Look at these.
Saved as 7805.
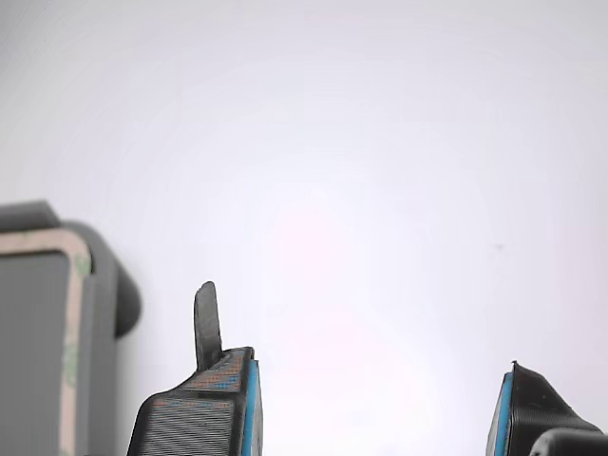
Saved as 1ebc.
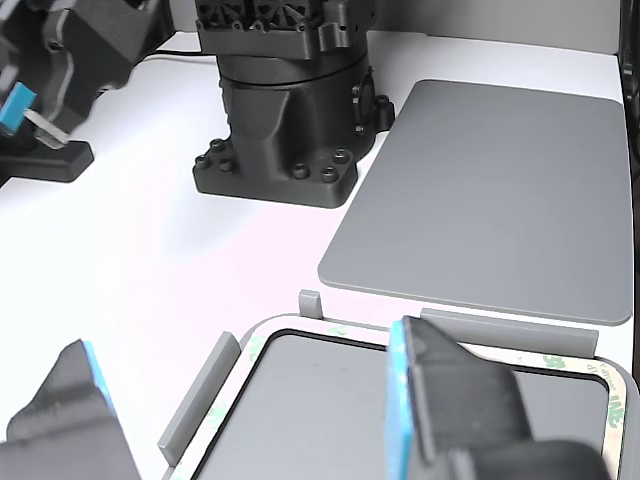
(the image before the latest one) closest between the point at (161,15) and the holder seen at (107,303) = the holder seen at (107,303)
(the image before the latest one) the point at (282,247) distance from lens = 35.8cm
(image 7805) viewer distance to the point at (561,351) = 31.9cm
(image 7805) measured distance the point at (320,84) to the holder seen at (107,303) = 20.5cm
